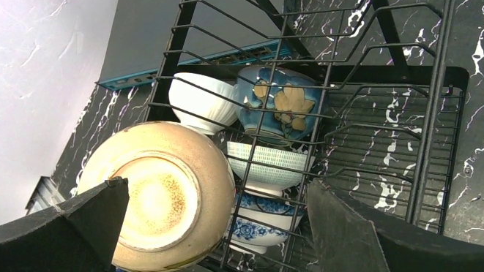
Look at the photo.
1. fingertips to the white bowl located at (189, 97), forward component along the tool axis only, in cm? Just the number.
25.0
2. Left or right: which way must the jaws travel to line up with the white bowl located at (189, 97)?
left
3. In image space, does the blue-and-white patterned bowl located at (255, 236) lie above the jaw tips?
no
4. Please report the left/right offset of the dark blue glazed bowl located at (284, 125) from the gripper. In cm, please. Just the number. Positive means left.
-7.1
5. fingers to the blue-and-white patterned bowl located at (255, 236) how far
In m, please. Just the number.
0.214
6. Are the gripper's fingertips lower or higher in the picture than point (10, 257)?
higher
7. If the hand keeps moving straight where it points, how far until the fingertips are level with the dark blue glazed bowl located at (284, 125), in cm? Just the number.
17.1
